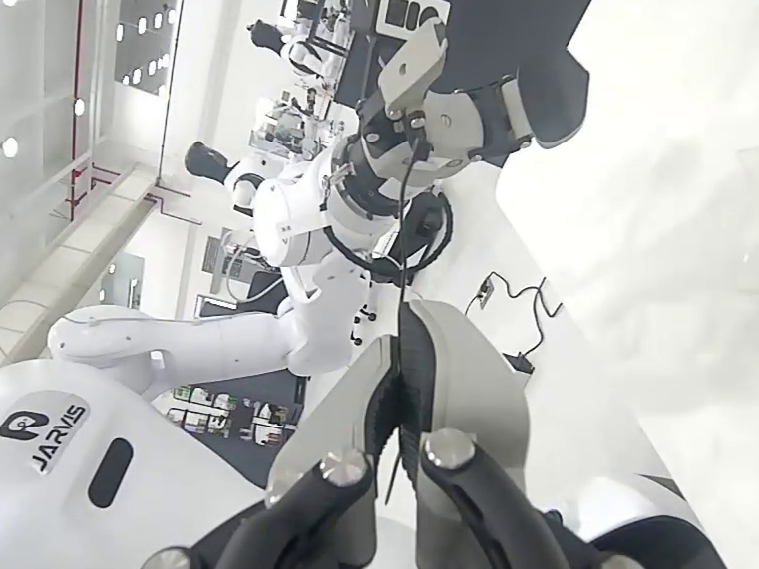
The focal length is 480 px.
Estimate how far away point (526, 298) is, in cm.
180.3
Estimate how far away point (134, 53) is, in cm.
521.7
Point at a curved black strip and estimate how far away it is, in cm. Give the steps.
Location: (119, 452)
Edges: (95, 505), (126, 440)
Span in pixels = √((126 − 95)² + (505 − 440)²) = 72 px
Actual span ≈ 6.2 cm
Distance = focal length × actual span / span in pixels = 480 × 6.2 / 72 = 41.3 cm
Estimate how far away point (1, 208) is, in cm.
423.1
